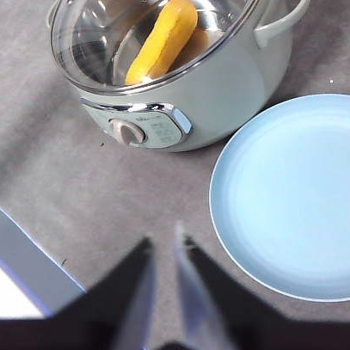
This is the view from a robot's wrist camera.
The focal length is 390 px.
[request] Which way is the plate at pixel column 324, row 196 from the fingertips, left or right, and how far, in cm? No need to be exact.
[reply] right: 15cm
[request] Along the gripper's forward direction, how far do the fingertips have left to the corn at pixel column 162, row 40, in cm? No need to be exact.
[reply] about 34cm
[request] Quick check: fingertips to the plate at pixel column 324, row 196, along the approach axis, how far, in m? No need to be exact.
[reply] about 0.22m
